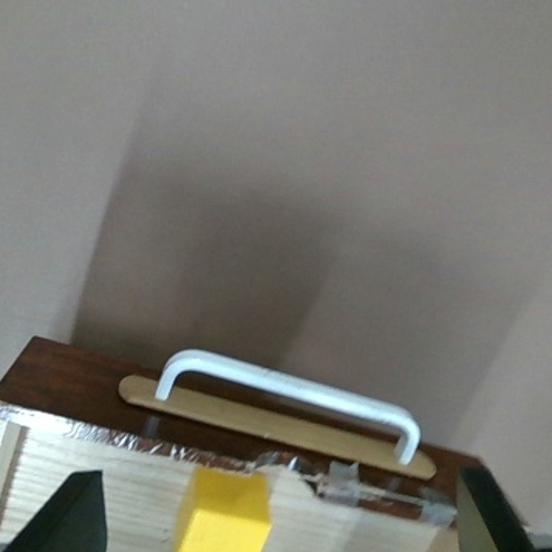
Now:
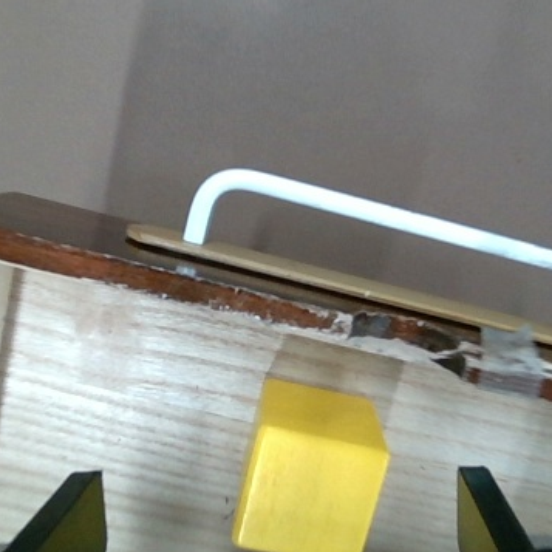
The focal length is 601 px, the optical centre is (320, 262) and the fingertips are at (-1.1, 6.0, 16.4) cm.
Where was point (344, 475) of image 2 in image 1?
[242, 537]
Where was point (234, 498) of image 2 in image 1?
[169, 531]
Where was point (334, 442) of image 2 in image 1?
[237, 518]
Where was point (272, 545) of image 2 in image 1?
out of view
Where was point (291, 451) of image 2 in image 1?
[211, 523]
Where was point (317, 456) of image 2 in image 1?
[227, 526]
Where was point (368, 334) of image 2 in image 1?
[264, 464]
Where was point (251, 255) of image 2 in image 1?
[197, 408]
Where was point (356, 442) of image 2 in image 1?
[251, 518]
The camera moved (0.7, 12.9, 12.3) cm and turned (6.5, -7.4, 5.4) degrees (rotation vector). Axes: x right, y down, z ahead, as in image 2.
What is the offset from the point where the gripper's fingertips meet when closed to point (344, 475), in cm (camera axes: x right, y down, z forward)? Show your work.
Match in image 1: (242, 537)
Lens distortion: small
With the camera's turn undone = (242, 537) rotated by (-6.5, 7.4, -5.4) degrees = (349, 625)
Shift in y = 625 - 475 = 150 px
Pixels from centre = 625 - 262 = 363 px
Depth = (focal length * move down - pixels from centre * move ahead) / shift = (601 * 12.9 - 363 * 12.3) / 150 = (7752.9 - 4464.9) / 150 = 3288 / 150 = 21.9 cm
Right of the camera = (x - centre x) * depth / focal length = (344 - 320) * 21.9 / 601 = 0.9 cm
Down from the camera = (y - centre y) * depth / focal length = (475 - 262) * 21.9 / 601 = 7.8 cm
Offset = (right, down, depth) - fingertips = (0.9, 7.8, 21.9) - (-1.1, 6.0, 16.4) = (2.0, 1.8, 5.5) cm
Between the fingers? no
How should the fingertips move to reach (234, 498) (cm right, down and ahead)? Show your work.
Match in image 1: (169, 531)
Lens distortion: small
With the camera's turn undone = (169, 531) rotated by (-6.5, 7.4, -5.4) degrees = (273, 621)
Shift in y = 621 - 498 = 123 px
Pixels from centre = 621 - 262 = 359 px
Depth = (focal length * move down - pixels from centre * move ahead) / shift = (601 * 12.9 - 359 * 12.3) / 123 = (7752.9 - 4415.7) / 123 = 3337.2 / 123 = 27.1 cm
Right of the camera = (x - centre x) * depth / focal length = (234 - 320) * 27.1 / 601 = -3.9 cm
Down from the camera = (y - centre y) * depth / focal length = (498 - 262) * 27.1 / 601 = 10.6 cm
Offset = (right, down, depth) - fingertips = (-3.9, 10.6, 27.1) - (-1.1, 6.0, 16.4) = (-2.8, 4.6, 10.7) cm
Between the fingers? no
